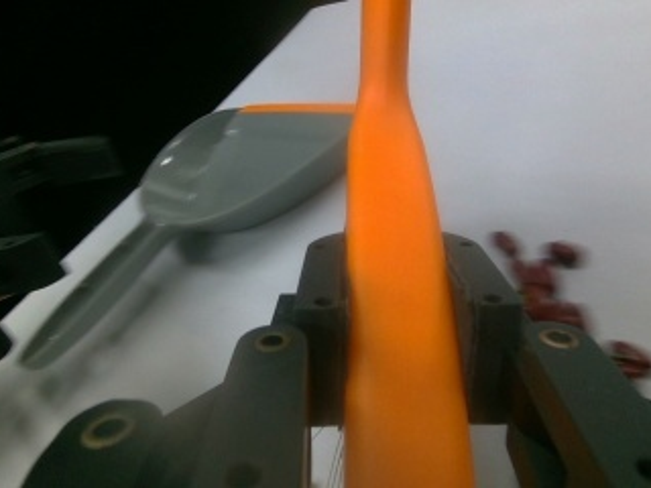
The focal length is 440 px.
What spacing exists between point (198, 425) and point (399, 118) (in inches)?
2.93

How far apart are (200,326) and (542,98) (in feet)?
0.743

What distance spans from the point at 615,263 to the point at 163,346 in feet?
0.757

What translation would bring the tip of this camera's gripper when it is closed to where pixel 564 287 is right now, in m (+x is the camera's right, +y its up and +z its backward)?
(0.075, -0.010, -0.050)

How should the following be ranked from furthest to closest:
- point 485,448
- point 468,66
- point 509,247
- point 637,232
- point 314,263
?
point 468,66
point 509,247
point 637,232
point 485,448
point 314,263

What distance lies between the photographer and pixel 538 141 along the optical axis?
214mm

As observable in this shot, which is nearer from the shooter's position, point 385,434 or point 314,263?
point 385,434

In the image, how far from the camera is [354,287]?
85 millimetres

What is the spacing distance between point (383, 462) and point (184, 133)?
0.358m

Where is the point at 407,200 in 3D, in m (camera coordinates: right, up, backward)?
(0.017, 0.009, -0.091)

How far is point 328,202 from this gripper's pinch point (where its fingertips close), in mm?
159

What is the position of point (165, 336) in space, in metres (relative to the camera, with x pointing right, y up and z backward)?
(-0.093, -0.054, -0.265)

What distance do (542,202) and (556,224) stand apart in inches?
0.59

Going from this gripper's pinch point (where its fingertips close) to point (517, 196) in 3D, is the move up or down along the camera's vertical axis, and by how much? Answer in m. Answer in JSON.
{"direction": "up", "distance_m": 0.028}

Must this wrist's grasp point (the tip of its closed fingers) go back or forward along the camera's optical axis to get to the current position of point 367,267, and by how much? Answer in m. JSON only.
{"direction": "back", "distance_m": 0.026}

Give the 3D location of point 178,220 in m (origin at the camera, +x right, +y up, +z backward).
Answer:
(-0.089, 0.014, -0.273)

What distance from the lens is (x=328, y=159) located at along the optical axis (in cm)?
26.0

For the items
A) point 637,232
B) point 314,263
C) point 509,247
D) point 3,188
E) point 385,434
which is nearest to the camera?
point 385,434

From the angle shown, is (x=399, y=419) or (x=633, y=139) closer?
(x=399, y=419)

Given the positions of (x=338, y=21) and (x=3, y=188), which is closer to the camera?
(x=3, y=188)

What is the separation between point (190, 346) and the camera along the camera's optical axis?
248 mm

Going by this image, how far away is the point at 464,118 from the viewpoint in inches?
9.96

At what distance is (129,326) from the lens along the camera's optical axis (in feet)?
0.948

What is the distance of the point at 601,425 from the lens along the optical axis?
49mm

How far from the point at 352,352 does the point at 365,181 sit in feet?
0.118

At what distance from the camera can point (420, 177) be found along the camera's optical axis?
0.309ft

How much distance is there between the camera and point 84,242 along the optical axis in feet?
1.334
